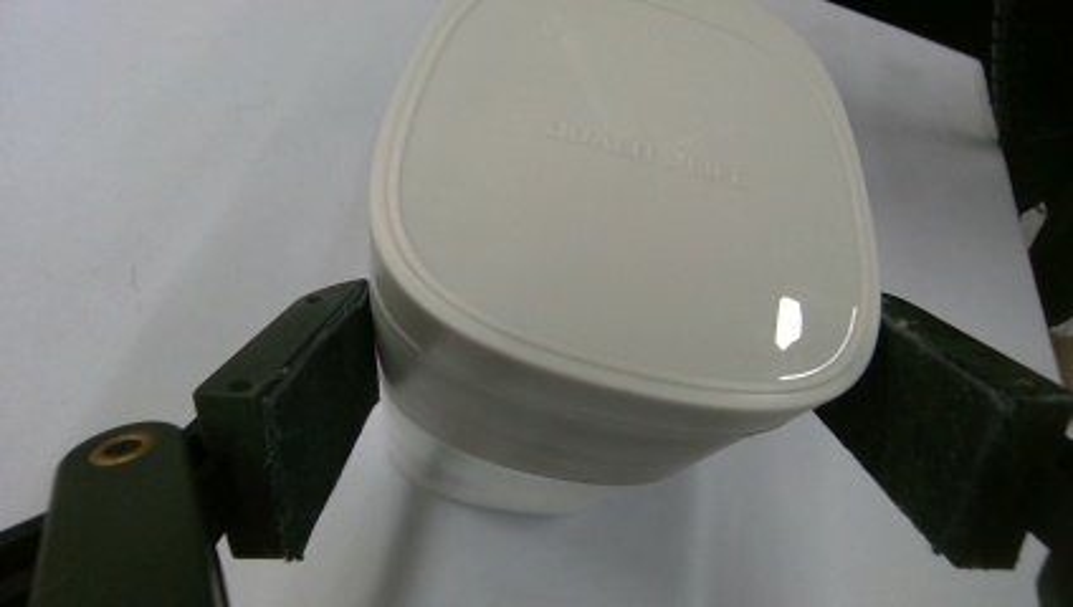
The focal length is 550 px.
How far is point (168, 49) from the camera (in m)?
0.21
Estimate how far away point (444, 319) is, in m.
0.07
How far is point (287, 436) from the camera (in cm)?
6.9
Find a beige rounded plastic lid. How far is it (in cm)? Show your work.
Pixel: (623, 249)
Edges: (375, 241), (871, 241)
Span in pixels = 871 - 375 = 496 px
Real span: about 7.0 cm
Depth = focal length * real span / span in pixels = 550 * 7.0 / 496 = 7.8 cm
